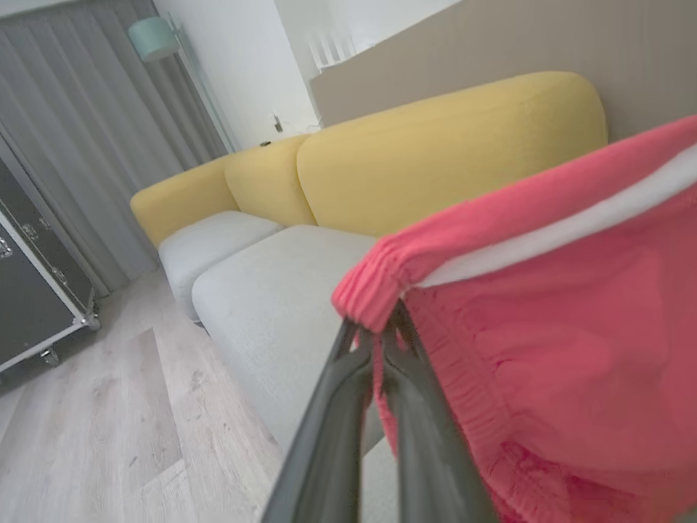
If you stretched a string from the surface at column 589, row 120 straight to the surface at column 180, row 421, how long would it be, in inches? Approx. 57 in.
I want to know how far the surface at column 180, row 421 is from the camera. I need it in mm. Approx. 1211 mm.
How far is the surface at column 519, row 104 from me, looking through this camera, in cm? Approx. 67 cm.
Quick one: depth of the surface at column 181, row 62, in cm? Approx. 307 cm.
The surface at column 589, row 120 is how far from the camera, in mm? Approx. 707 mm.
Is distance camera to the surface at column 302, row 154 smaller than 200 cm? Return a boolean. True
